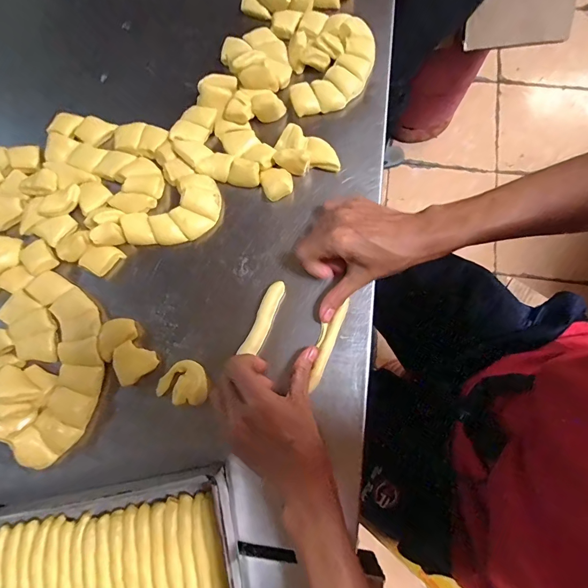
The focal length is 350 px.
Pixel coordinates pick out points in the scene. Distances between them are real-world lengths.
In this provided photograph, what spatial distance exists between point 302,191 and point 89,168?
0.26m

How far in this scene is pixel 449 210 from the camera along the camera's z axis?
35.0cm

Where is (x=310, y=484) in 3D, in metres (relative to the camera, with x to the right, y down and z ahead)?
(0.014, 0.164, 0.304)

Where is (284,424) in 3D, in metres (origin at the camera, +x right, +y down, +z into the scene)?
(-0.008, 0.116, 0.313)

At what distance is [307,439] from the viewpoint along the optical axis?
0.32m

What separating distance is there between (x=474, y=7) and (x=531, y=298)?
662mm

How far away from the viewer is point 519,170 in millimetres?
1328

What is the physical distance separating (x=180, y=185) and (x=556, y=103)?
1608mm

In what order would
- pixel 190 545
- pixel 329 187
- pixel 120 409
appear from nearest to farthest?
pixel 190 545, pixel 120 409, pixel 329 187

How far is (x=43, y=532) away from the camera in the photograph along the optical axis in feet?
1.12

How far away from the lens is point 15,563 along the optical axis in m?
0.34

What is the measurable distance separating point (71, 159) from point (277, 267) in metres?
0.29

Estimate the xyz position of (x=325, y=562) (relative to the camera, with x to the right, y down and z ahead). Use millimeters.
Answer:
(26, 222, 293)

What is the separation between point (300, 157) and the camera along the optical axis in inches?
15.99

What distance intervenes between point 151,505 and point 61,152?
0.42 metres

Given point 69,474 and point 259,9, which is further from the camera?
point 259,9

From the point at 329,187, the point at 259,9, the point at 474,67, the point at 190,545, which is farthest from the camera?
the point at 474,67

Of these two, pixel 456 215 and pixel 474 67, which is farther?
pixel 474 67

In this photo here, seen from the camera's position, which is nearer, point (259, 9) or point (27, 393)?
point (27, 393)

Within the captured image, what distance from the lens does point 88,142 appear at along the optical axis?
1.457 feet

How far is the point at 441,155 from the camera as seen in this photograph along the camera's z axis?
1.34 m

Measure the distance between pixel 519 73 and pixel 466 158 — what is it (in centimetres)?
50.7

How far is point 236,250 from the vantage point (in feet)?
1.36
